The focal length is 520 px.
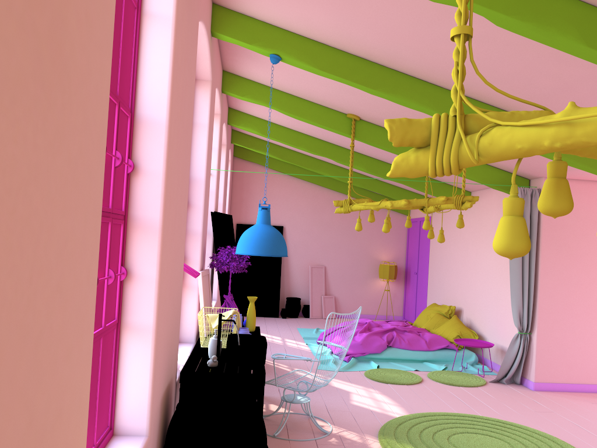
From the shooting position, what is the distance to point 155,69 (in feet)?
9.69

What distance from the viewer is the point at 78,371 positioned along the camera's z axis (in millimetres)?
1561

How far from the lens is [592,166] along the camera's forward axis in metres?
5.40

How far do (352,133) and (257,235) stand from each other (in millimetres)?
2876

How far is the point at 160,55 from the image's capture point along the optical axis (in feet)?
9.70

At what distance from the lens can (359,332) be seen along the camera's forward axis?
862 cm

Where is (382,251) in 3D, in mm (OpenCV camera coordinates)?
(2111, 548, 13046)

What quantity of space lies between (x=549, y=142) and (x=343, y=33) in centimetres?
382

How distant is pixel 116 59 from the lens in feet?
8.48

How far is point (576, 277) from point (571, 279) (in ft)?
0.28

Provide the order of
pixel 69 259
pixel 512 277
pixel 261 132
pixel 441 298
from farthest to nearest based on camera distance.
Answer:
pixel 441 298
pixel 261 132
pixel 512 277
pixel 69 259

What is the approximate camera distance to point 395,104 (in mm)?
6187

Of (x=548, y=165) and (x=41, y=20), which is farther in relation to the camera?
(x=548, y=165)

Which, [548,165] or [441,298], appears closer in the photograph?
[548,165]

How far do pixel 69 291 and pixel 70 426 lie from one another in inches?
16.4

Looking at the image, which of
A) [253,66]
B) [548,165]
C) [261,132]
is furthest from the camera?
[261,132]

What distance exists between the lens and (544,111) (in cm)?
158

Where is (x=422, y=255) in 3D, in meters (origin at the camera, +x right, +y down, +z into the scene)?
(2.86, 0.58, 11.95)

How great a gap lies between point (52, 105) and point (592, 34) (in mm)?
3294

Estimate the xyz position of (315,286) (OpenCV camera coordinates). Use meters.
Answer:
(0.41, 1.39, 12.68)

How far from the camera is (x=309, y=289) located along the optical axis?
12852 mm

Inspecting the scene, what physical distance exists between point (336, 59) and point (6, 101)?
4.49 meters

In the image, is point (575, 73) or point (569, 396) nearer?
point (575, 73)
